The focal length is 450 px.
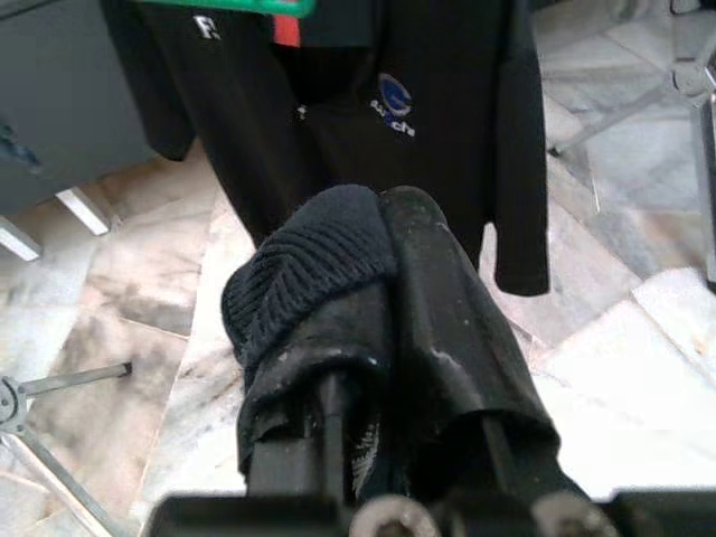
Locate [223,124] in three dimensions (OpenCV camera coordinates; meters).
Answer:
(-0.148, -0.153, 0.498)

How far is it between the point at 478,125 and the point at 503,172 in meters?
0.042

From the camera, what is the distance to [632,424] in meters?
0.723

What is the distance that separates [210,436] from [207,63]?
0.666m

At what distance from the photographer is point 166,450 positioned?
0.840m

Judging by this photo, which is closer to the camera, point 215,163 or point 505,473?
point 505,473

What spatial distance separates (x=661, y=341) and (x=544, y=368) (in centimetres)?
20.8

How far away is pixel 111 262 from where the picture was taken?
3.731ft

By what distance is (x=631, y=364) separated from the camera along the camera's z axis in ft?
2.544

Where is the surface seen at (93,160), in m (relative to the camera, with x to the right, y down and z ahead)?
(-0.554, -0.216, 0.945)

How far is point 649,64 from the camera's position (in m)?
1.197

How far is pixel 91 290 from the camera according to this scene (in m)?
1.096

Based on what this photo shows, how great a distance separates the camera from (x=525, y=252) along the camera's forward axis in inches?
15.06

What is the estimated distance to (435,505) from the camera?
62mm

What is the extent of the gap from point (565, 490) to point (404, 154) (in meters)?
0.360

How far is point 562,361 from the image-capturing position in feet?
2.619

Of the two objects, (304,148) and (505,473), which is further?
(304,148)

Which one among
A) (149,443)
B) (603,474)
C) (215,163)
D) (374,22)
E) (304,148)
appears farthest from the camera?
(149,443)

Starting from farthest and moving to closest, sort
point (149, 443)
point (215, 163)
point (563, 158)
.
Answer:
point (563, 158) > point (149, 443) > point (215, 163)

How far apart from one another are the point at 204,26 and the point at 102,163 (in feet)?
2.252

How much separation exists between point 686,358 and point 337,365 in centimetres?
89.7

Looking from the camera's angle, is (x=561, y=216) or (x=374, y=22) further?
(x=561, y=216)

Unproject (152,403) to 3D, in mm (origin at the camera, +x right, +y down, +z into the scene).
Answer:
(-408, 276, 898)
